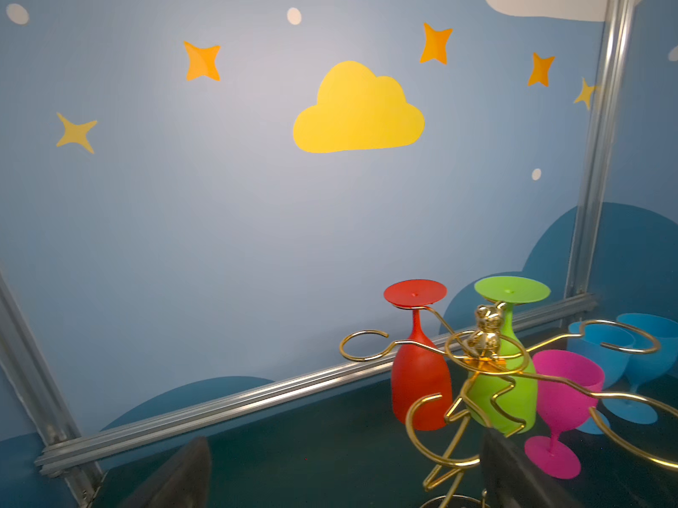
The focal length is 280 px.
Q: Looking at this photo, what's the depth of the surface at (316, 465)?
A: around 44.9 cm
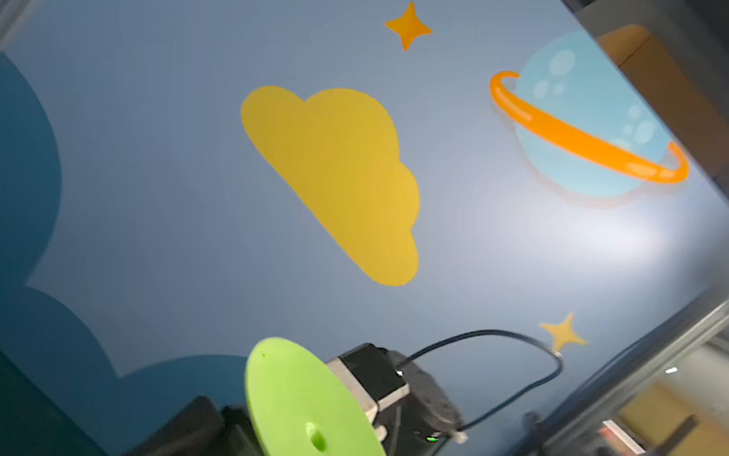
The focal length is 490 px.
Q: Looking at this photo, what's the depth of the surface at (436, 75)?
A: around 75.4 cm
